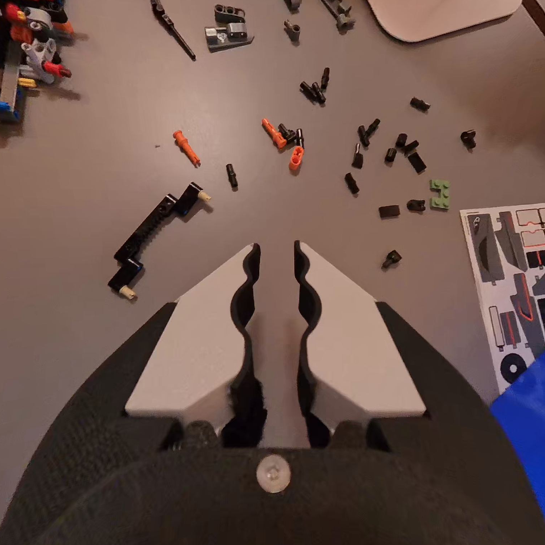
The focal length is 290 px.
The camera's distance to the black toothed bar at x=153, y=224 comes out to 0.191 metres.
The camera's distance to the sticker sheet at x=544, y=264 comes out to 0.243 metres.
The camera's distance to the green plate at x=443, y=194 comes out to 0.233 metres.
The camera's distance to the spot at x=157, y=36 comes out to 0.218 metres.
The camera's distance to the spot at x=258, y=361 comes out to 0.195 metres.
